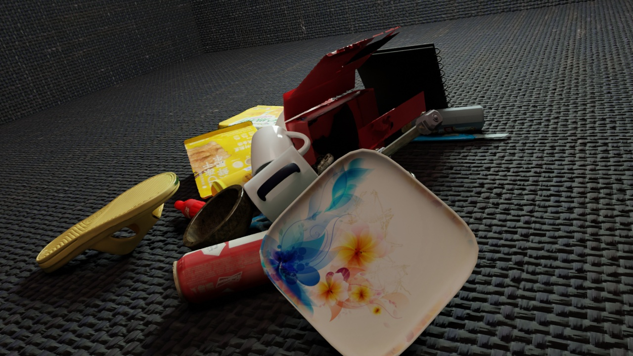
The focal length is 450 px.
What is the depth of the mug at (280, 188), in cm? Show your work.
Edges: (255, 205), (305, 160)
Real size across the line of sight ≈ 10.2 cm
Size in pixels = √((305 − 255)² + (205 − 160)²) = 67 px
Depth = focal length × real size ÷ size in pixels = 450 × 10.2 ÷ 67 = 68.5 cm
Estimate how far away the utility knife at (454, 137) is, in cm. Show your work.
Edges: (415, 138), (509, 135)
Real size across the line of sight ≈ 19.1 cm
Size in pixels = √((509 − 415)² + (138 − 135)²) = 94 px
Depth = focal length × real size ÷ size in pixels = 450 × 19.1 ÷ 94 = 91.4 cm
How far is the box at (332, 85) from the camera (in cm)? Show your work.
Edges: (304, 156), (425, 108)
Real size across the line of sight ≈ 23.7 cm
Size in pixels = √((425 − 304)² + (156 − 108)²) = 130 px
Depth = focal length × real size ÷ size in pixels = 450 × 23.7 ÷ 130 = 82.0 cm
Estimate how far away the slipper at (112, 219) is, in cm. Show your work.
Edges: (44, 271), (179, 181)
Real size across the line of sight ≈ 27.0 cm
Size in pixels = √((179 − 44)² + (271 − 181)²) = 162 px
Depth = focal length × real size ÷ size in pixels = 450 × 27.0 ÷ 162 = 75.0 cm
